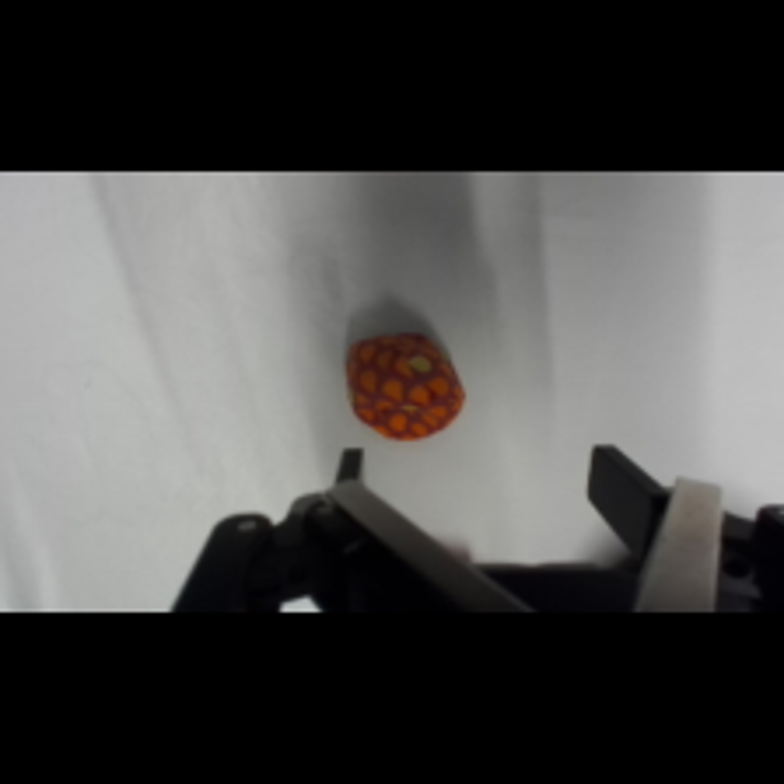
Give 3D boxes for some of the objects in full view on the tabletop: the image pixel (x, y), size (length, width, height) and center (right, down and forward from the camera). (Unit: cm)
- orange patterned toy fruit: [404, 386], [6.2, 5.8, 5.6], [0.8, -0.4, 24.5] cm

